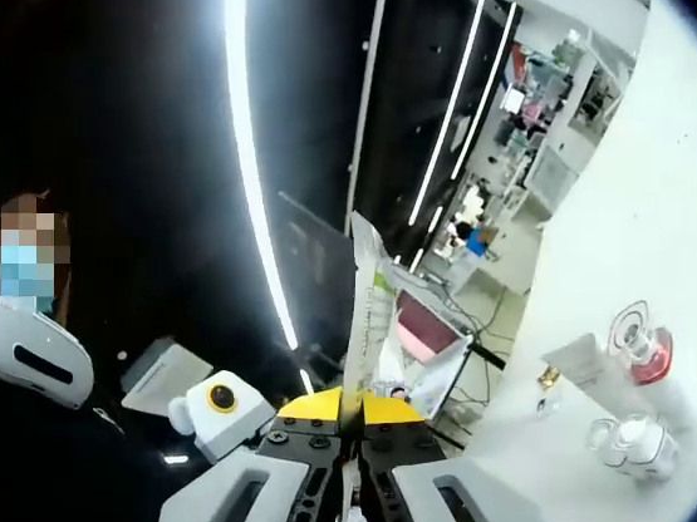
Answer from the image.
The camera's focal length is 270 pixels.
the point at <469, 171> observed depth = 5.1 metres
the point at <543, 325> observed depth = 0.5 metres
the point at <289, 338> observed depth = 4.2 metres
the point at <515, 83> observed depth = 3.4 metres
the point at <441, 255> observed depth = 5.3 metres
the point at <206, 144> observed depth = 1.7 metres
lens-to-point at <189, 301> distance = 2.4 metres
